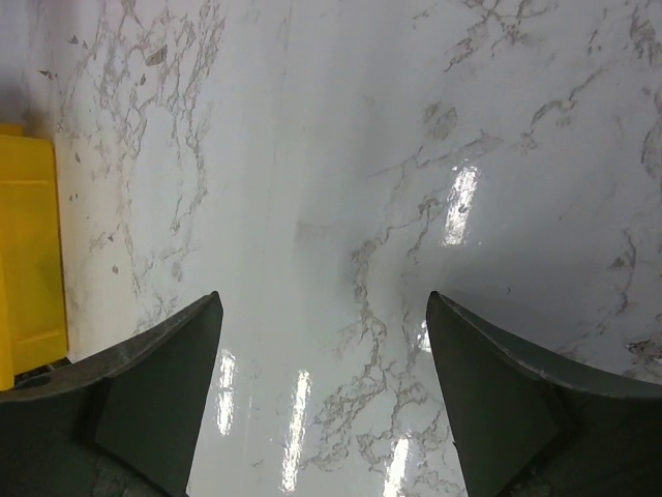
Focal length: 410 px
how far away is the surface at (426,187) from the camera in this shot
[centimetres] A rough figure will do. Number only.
15
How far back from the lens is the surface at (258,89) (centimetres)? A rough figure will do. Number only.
20
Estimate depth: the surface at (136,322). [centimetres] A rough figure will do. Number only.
31
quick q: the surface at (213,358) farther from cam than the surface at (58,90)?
no
